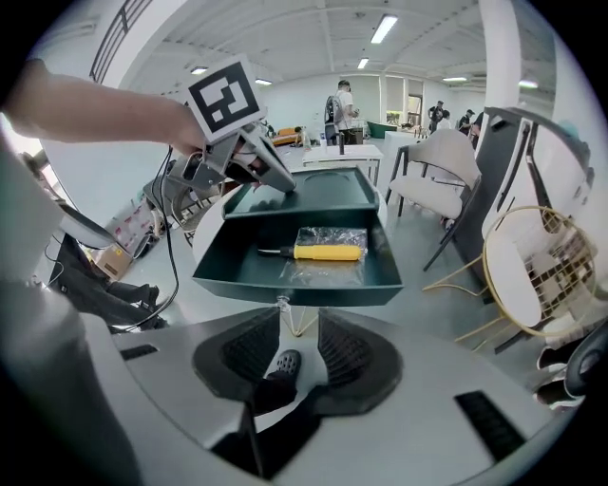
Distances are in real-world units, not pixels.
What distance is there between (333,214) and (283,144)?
6.240 meters

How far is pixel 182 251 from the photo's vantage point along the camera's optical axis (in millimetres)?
1310

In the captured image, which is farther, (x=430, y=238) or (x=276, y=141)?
(x=276, y=141)

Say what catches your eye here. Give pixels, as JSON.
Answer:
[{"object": "yellow-handled screwdriver", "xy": [328, 252]}, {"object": "pulled-out drawer", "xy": [294, 286]}, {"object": "clear plastic bag", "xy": [322, 272]}]

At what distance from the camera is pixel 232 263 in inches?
8.59

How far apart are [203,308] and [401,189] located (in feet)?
5.008

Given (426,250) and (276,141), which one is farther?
(276,141)

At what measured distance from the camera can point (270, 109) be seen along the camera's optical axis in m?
4.168

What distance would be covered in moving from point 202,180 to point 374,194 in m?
0.237

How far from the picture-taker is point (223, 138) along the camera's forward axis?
117 millimetres

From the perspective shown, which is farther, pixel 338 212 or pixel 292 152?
pixel 292 152

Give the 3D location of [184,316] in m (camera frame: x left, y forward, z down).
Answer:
(0.898, 0.806, 0.601)

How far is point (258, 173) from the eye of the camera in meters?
0.174

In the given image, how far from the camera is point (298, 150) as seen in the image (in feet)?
14.286

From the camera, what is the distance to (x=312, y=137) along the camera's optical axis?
4929 millimetres

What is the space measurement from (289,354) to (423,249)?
1149 millimetres

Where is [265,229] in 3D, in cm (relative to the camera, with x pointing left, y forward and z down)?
(6.4, 23.5, -1.4)

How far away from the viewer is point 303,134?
1063 mm
